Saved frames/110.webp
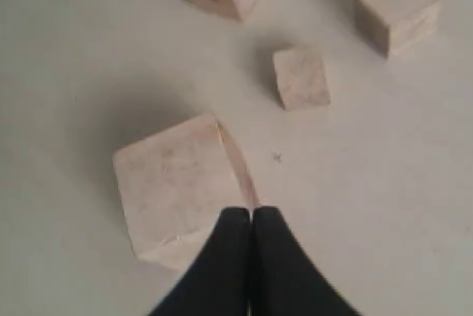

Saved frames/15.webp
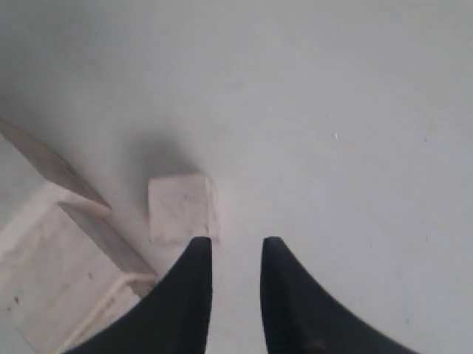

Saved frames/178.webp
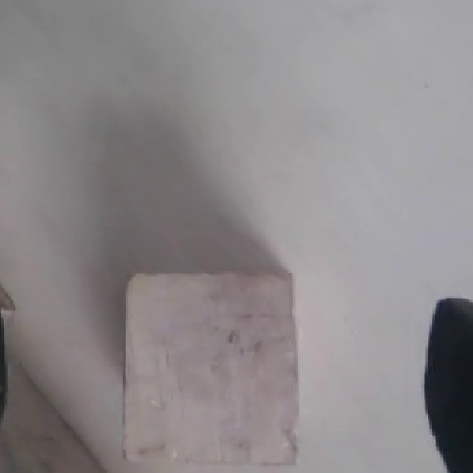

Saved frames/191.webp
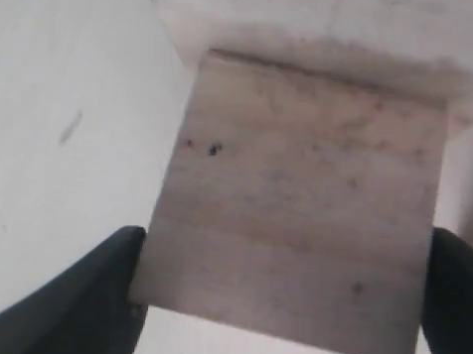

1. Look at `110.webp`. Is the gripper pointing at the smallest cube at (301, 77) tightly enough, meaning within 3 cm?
no
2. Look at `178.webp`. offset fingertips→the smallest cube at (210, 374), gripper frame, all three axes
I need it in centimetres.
0.0 left, 2.3 down and 1.9 forward
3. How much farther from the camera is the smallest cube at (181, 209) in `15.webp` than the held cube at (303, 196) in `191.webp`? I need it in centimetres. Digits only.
12.5
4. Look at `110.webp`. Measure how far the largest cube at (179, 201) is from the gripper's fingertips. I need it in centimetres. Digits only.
21.4
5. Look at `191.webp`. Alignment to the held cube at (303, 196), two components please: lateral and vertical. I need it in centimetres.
0.5 right and 2.1 up
